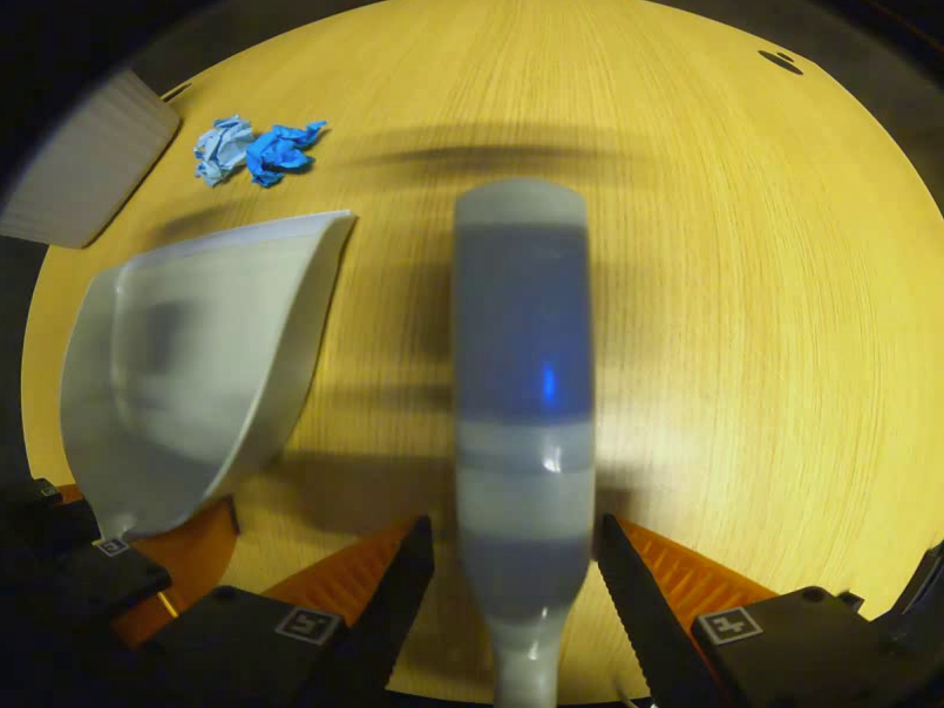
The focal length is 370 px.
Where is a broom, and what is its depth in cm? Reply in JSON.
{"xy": [523, 402], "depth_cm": 10.1}
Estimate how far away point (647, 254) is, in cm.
13.3
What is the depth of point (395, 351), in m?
0.136
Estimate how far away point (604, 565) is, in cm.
12.6
